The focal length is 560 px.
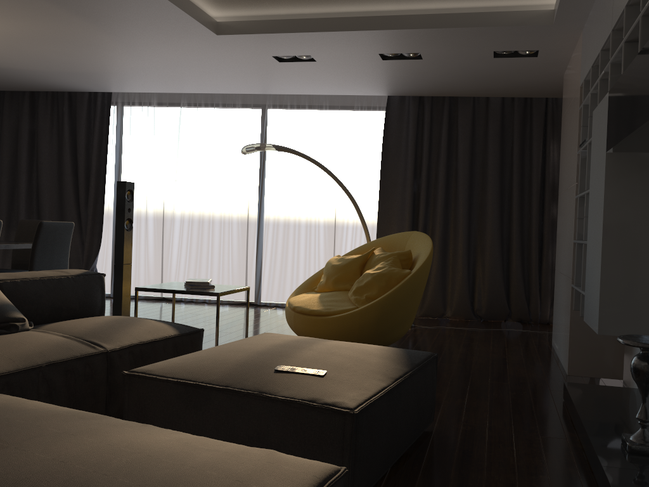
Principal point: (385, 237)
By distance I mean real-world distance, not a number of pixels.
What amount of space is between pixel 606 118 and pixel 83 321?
2996mm

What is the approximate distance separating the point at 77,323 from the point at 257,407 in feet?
4.86

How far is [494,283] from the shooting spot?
6287 millimetres

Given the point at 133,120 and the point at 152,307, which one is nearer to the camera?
the point at 152,307

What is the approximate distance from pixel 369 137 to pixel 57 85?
3617 mm

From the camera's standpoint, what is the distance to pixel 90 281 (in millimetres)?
3459

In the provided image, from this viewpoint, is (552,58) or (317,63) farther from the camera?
(317,63)

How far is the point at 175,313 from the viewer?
609 cm

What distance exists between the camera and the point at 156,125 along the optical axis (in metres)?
7.00

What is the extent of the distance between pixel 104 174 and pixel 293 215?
2.44m

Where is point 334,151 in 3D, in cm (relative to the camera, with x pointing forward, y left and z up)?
(677, 62, 105)

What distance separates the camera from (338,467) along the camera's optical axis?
1441mm

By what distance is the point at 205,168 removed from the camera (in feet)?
22.8

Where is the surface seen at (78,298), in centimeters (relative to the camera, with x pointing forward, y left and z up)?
(334, 184, -36)

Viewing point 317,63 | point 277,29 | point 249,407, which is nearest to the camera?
point 249,407

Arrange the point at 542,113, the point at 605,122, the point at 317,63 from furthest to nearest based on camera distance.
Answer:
the point at 542,113 → the point at 317,63 → the point at 605,122

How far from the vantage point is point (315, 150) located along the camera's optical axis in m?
6.82

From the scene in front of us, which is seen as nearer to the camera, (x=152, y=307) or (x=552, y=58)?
(x=552, y=58)

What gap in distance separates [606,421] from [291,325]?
2.59m

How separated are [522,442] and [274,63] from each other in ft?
13.0

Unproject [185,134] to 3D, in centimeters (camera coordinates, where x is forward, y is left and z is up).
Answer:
(699, 251, 130)

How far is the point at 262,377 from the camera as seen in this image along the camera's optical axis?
2.17 m

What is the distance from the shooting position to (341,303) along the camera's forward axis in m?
4.35
